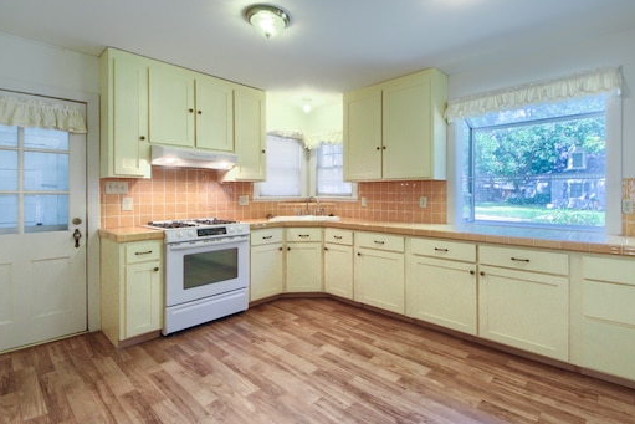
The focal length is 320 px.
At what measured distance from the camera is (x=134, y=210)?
10.2 feet

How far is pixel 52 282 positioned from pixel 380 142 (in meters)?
3.06

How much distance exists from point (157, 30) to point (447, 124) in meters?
2.54

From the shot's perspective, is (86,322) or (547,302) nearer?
(547,302)

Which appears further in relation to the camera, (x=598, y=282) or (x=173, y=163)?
(x=173, y=163)

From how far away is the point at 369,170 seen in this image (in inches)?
132

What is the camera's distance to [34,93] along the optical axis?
8.68 feet

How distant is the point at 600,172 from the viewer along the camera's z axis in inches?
90.2

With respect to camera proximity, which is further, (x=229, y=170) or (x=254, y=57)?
(x=229, y=170)

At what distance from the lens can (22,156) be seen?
2.63 meters

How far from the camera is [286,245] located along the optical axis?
360 cm

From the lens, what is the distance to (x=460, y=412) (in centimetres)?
177

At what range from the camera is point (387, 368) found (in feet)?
7.27

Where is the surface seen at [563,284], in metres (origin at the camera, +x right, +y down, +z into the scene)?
(1.62, 0.47, 2.03)

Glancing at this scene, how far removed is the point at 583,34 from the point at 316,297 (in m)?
3.35

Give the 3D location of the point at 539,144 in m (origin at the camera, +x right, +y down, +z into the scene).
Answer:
(1.91, -0.58, 2.60)

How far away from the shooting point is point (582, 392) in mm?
1871

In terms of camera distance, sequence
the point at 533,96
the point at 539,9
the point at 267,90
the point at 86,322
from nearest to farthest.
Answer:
1. the point at 539,9
2. the point at 533,96
3. the point at 86,322
4. the point at 267,90

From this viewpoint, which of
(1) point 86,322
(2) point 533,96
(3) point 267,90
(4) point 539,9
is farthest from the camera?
(3) point 267,90

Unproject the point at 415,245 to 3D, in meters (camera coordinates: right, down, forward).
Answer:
(0.86, 0.28, 2.76)

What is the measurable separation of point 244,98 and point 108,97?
1.20 meters

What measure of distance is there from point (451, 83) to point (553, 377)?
98.1 inches

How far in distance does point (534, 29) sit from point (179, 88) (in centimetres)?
295
